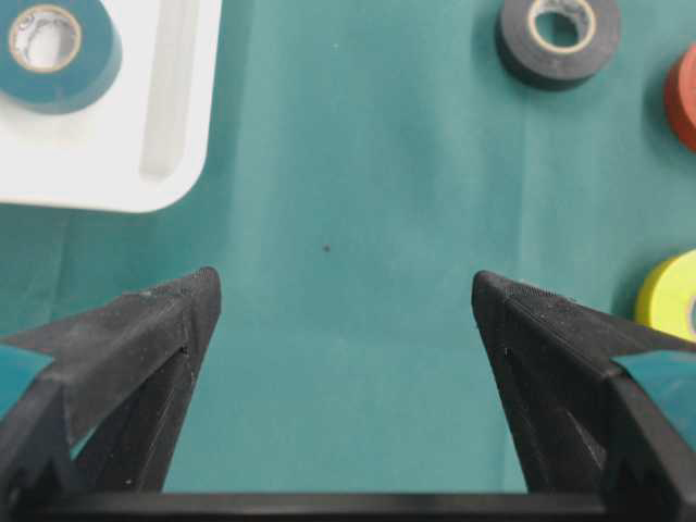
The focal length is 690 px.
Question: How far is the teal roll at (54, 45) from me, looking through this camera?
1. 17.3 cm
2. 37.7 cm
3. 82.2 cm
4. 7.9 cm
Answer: 2. 37.7 cm

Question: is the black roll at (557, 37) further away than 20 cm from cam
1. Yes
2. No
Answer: 1. Yes

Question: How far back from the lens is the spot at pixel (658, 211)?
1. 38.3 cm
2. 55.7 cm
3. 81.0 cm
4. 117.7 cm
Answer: 1. 38.3 cm

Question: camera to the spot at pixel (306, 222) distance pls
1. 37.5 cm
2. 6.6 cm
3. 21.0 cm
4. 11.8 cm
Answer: 1. 37.5 cm

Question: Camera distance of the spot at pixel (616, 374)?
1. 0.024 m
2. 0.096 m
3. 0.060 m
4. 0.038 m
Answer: 2. 0.096 m

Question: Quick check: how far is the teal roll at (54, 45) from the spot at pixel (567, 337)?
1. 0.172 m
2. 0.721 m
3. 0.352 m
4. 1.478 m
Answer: 3. 0.352 m

